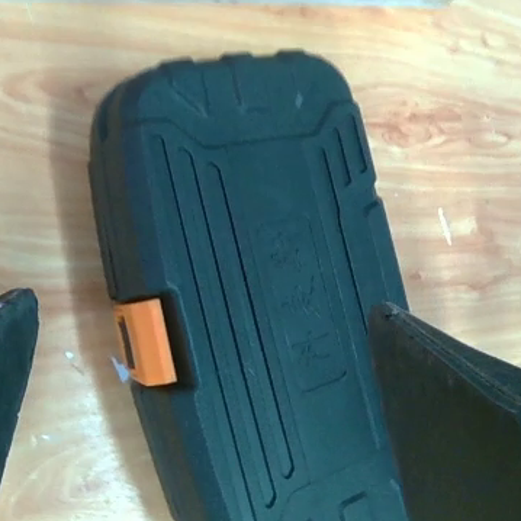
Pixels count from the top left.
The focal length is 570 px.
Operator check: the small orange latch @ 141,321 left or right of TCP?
The small orange latch @ 141,321? left.
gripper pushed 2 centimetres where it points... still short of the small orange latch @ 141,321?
Yes.
